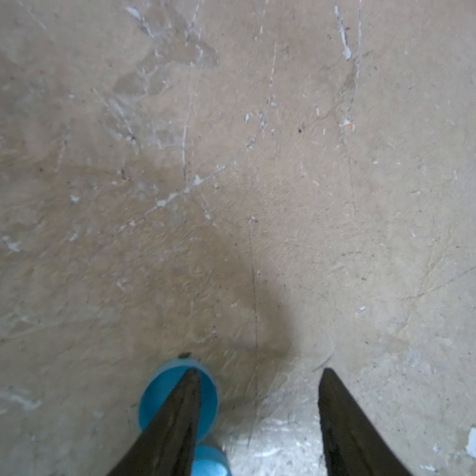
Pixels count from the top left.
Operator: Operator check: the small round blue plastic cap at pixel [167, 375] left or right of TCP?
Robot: left
